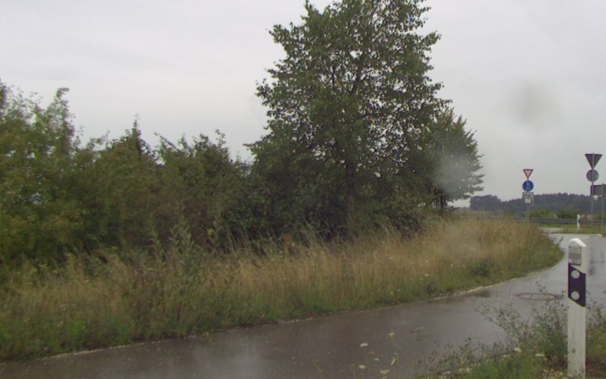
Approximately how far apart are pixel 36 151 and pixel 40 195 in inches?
27.3

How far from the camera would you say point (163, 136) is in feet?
59.7

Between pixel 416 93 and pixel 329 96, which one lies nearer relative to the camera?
pixel 329 96

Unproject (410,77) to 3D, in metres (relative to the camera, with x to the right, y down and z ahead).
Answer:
(2.27, -2.26, 13.26)

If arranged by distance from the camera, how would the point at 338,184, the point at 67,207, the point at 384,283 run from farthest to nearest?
the point at 338,184
the point at 67,207
the point at 384,283

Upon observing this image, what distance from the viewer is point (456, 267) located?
1026cm

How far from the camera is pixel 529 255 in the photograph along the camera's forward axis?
11998 mm

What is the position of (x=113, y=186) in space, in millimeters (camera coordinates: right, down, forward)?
(-3548, -56, 12143)

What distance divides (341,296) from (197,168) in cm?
862

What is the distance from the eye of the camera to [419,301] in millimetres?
8400

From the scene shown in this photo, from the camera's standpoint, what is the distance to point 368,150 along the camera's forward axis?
14.6 m

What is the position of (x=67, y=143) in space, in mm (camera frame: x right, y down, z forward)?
(-4183, -786, 11579)

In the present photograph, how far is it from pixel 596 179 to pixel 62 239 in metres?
27.8

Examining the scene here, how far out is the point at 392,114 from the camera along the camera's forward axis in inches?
547

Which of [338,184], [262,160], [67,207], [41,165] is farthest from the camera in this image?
[338,184]

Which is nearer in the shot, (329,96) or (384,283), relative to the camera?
(384,283)

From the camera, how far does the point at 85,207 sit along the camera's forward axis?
1084 centimetres

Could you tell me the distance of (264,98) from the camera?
47.9 ft

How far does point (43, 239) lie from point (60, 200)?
662 millimetres

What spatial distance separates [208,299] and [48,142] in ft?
20.4

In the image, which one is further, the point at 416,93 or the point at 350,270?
the point at 416,93

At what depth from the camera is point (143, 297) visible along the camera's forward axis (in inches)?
266

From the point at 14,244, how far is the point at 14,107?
2.57m
